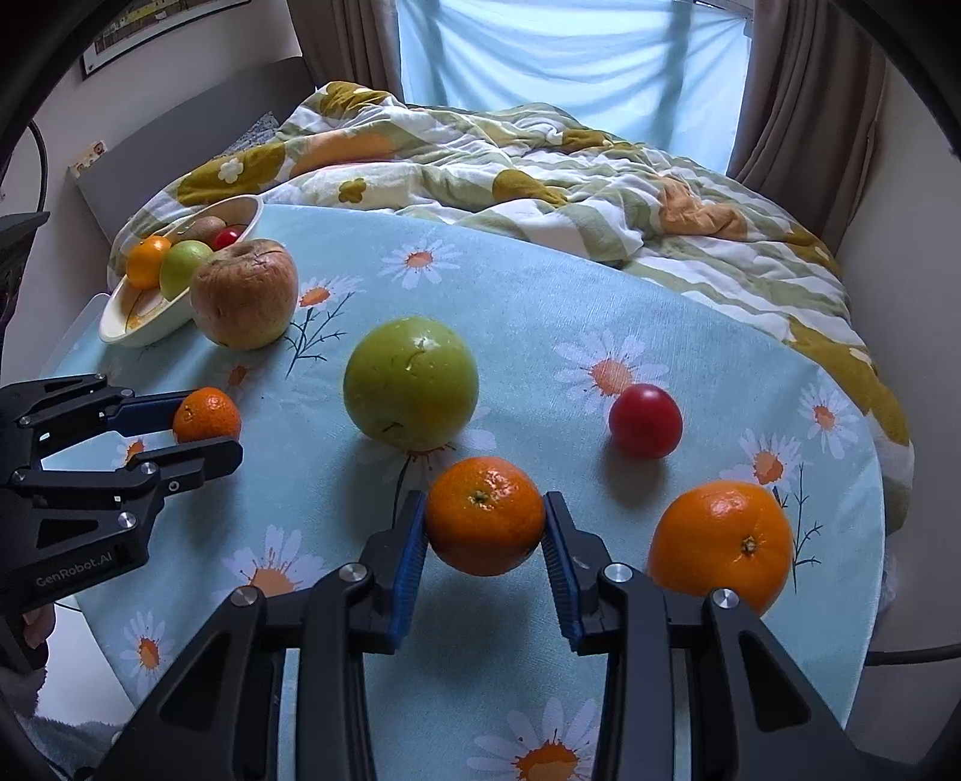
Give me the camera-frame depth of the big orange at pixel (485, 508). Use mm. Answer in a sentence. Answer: Seen from the camera, the big orange at pixel (485, 508) lies at a depth of 102 millimeters.
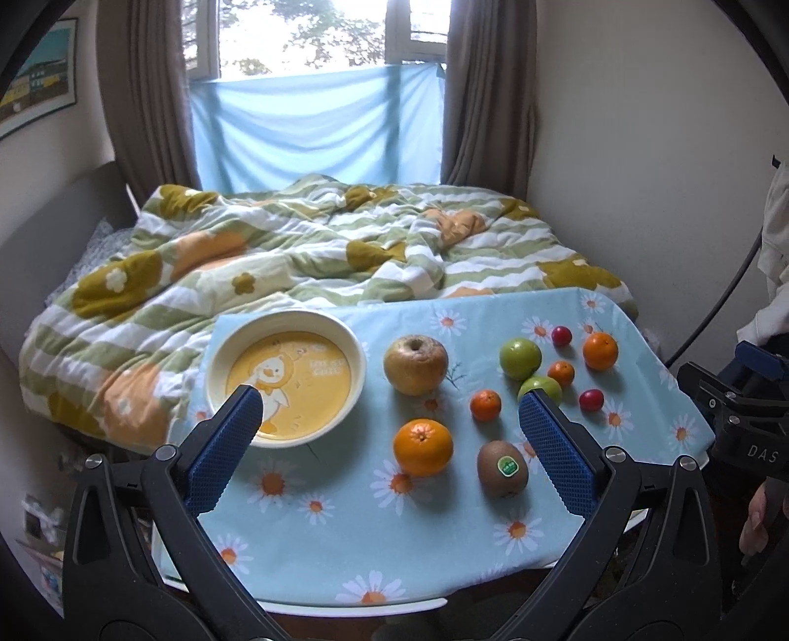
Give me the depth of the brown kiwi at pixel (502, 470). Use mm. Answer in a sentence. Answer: Seen from the camera, the brown kiwi at pixel (502, 470) lies at a depth of 241 millimeters.
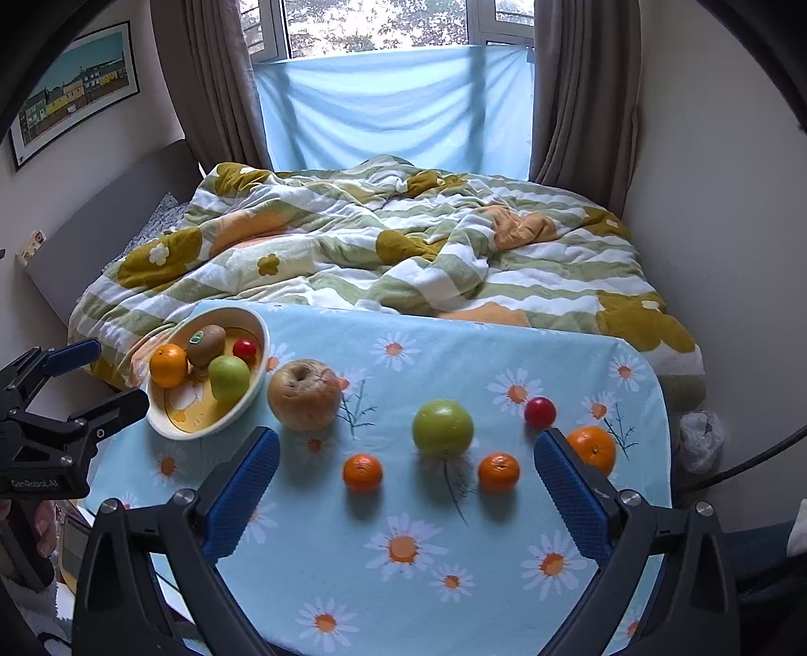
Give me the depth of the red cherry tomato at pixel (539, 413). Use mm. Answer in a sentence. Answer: Seen from the camera, the red cherry tomato at pixel (539, 413) lies at a depth of 273 millimeters.
